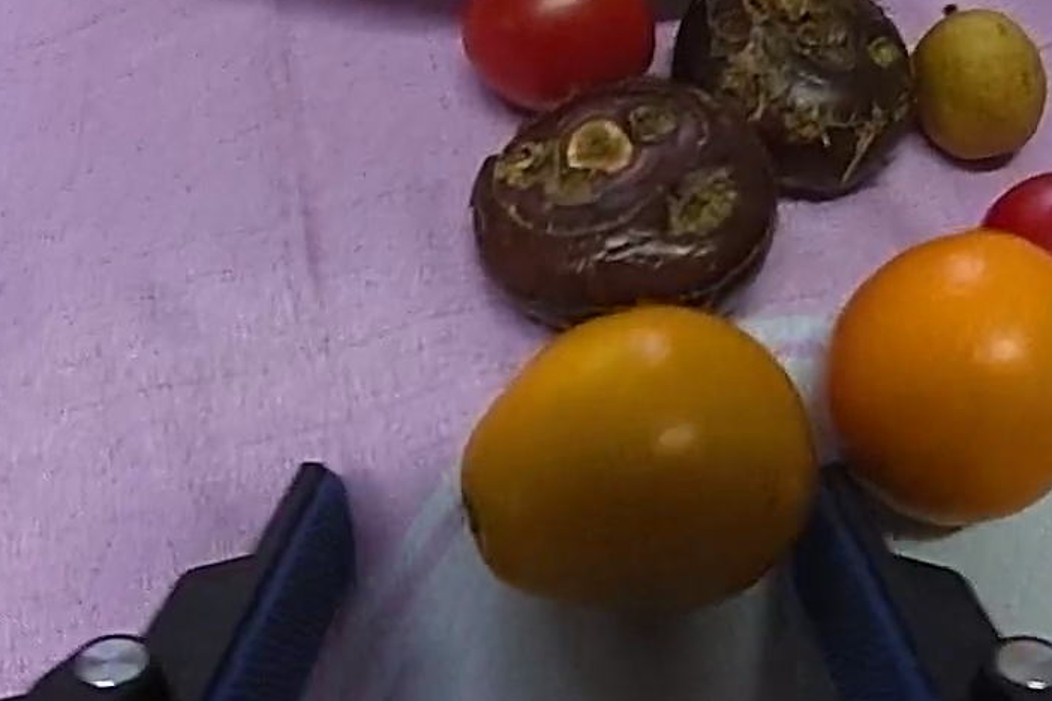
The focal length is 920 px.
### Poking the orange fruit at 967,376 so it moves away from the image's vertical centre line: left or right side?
left

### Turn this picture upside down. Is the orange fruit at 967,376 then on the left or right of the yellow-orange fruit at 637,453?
left

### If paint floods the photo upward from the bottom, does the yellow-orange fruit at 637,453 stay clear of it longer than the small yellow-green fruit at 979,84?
no

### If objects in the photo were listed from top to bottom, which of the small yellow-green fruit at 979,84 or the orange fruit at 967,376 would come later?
the orange fruit

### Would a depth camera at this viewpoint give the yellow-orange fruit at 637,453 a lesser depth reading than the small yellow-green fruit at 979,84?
yes

